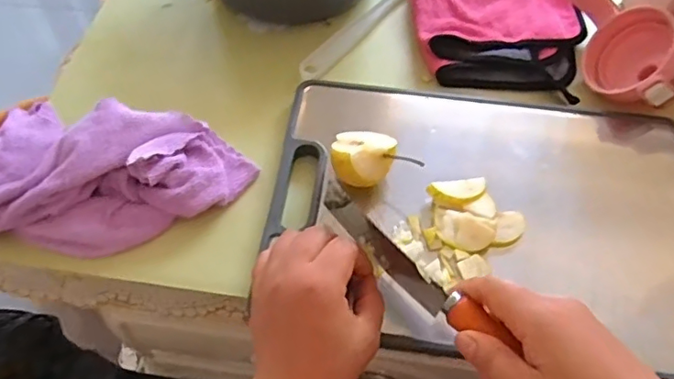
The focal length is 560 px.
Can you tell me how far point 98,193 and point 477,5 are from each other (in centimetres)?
41.9

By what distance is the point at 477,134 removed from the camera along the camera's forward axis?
492 millimetres

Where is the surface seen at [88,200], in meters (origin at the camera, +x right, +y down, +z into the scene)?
(-0.200, 0.009, 0.446)

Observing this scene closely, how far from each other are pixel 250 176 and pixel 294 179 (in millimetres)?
39

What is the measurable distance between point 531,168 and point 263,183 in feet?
0.76

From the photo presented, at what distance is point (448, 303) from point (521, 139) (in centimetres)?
20.5

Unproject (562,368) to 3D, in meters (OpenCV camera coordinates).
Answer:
(0.115, 0.091, 0.285)

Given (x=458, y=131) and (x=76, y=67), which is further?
(x=76, y=67)

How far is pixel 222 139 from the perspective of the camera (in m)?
0.50

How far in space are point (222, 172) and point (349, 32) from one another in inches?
8.56

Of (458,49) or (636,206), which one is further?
(458,49)

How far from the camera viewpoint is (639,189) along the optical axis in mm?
468

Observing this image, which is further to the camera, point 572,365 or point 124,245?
point 124,245

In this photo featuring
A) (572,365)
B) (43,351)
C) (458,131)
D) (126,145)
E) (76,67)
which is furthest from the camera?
(43,351)

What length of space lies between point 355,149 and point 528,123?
17.1 cm

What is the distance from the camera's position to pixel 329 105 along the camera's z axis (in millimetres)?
501

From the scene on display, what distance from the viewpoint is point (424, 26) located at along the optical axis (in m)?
0.57

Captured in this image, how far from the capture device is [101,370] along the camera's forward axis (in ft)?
2.31

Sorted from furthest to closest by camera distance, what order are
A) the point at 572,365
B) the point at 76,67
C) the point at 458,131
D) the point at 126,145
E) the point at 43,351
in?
the point at 43,351 > the point at 76,67 > the point at 458,131 > the point at 126,145 > the point at 572,365

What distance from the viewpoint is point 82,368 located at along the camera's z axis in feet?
2.28

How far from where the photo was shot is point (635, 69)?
1.701ft

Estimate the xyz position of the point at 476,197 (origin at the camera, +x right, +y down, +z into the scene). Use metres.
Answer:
(0.111, 0.006, 0.443)

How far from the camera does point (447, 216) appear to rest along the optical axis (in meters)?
0.43
